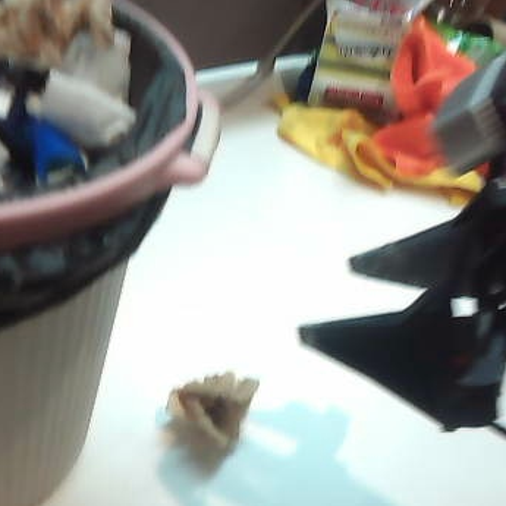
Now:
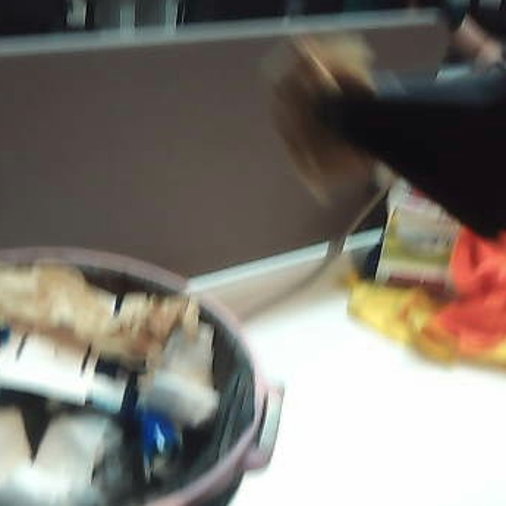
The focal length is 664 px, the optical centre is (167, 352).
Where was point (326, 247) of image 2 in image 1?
[255, 64]
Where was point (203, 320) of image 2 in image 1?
[117, 24]
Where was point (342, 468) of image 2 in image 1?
[270, 284]
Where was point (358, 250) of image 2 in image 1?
[289, 71]
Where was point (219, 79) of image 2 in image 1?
out of view
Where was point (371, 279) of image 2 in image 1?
[303, 101]
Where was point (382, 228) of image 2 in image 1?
[315, 45]
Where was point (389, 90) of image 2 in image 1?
out of view
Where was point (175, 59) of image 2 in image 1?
out of view
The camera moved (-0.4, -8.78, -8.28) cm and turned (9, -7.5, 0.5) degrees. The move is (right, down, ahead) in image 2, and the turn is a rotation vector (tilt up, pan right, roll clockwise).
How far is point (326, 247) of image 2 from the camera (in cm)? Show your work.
Match in image 1: (255, 64)
Lens distortion: small
Corrected for the turn = (255, 64) rotated by (-9, 7.5, -0.5) degrees = (336, 174)
Disparity in y = 174 - 247 = -73 px
Pixels from centre = 174 - 352 = -178 px
Depth = (focal length * move down - pixels from centre * move ahead) / disparity = (664 * (-8.78) - (-178) * (-8.28)) / (-73) = (-5829.92 - 1473.84) / (-73) = -7303.76 / (-73) = 100.1 cm
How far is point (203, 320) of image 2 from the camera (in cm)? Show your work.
Match in image 1: (117, 24)
Lens distortion: small
Corrected for the turn = (117, 24) rotated by (-9, 7.5, -0.5) degrees = (202, 146)
Disparity in y = 146 - 320 = -174 px
Pixels from centre = 146 - 352 = -206 px
Depth = (focal length * move down - pixels from centre * move ahead) / disparity = (664 * (-8.78) - (-206) * (-8.28)) / (-174) = (-5829.92 - 1705.68) / (-174) = -7535.6 / (-174) = 43.3 cm
